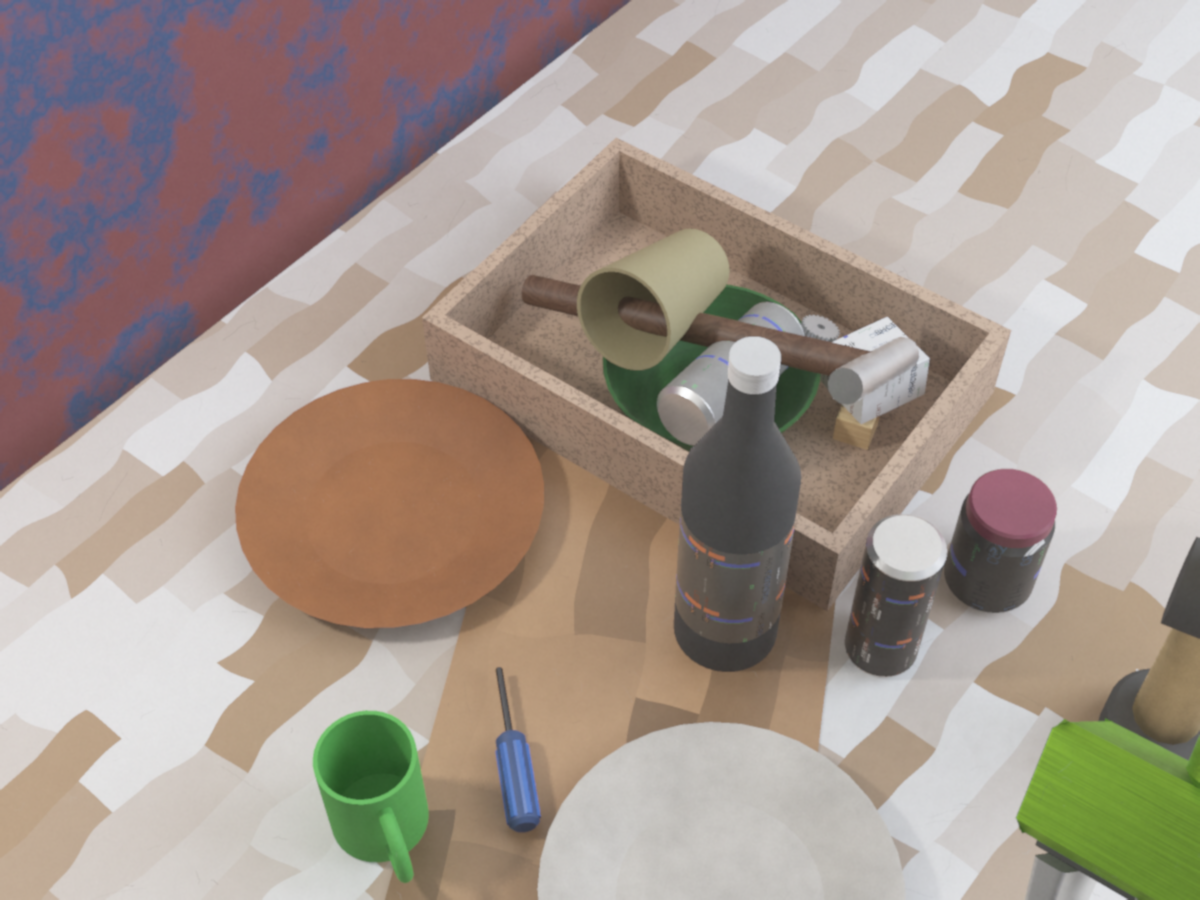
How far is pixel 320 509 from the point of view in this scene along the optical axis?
125.8 cm

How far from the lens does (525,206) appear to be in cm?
146.9

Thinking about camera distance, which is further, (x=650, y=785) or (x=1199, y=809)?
(x=650, y=785)

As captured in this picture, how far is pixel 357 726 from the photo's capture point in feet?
3.494

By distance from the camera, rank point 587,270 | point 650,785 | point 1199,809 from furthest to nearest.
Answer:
point 587,270 → point 650,785 → point 1199,809

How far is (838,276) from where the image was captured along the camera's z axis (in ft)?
4.385

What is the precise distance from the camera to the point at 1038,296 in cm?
140.0

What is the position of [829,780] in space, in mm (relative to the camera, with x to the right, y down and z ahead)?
(154, 222, 1102)

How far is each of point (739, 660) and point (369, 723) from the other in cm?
26.9

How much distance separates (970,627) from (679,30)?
0.717 meters

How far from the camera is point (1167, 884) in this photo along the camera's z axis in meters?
0.589

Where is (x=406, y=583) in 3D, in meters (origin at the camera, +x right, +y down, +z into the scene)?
(-0.144, 0.099, 1.215)

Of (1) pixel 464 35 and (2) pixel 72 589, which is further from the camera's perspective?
(1) pixel 464 35

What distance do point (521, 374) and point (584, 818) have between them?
346mm

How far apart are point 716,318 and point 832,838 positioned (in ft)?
1.315

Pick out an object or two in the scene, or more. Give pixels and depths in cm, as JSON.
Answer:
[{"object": "jar", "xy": [1000, 540], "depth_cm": 113.3}, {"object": "plate", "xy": [389, 503], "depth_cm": 126.1}]

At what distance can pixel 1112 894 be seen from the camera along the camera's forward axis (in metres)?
1.072

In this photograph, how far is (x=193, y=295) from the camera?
4.724ft
